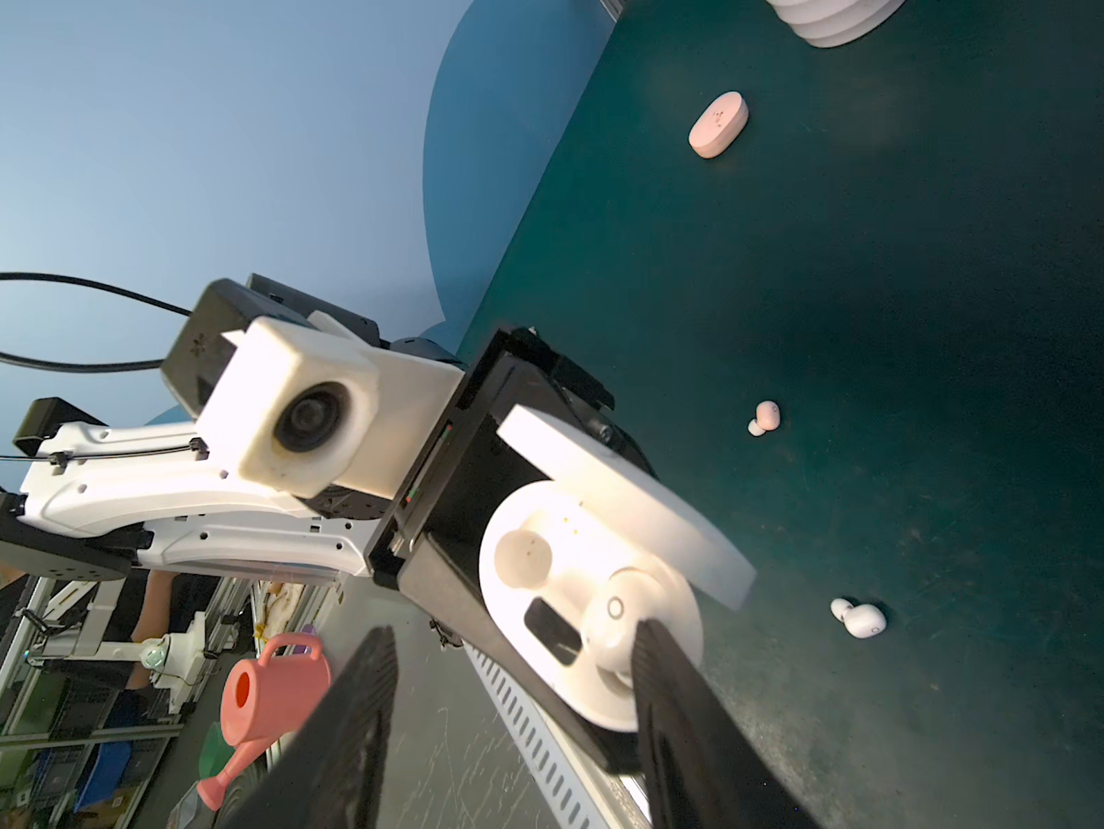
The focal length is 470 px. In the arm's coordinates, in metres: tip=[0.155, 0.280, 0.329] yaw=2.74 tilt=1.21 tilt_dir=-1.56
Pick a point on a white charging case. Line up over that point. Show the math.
White charging case: at (556, 536)
Spot straight below the gripper: (566, 650)
Error right in the image ≈ 0.000 m
Error up in the image ≈ 0.025 m
Image right, in the arm's axes = (cos(yaw), sin(yaw)) = (cos(2.74), sin(2.74)) = (-0.920, 0.391)
Image up, in the arm's axes = (-sin(yaw), cos(yaw)) = (-0.391, -0.920)
Move = error right · image right + error up · image up = 0.000 · (-0.920, 0.391) + 0.025 · (-0.391, -0.920) = (-0.010, -0.023) m
Target = tip + move = (0.155, 0.280) + (-0.010, -0.023) = (0.145, 0.257) m
Length of the move = √((-0.010)² + (-0.023)²) = 0.025 m
Already lined up (within 0.02 m)? 0.025 ≥ 0.02, so no
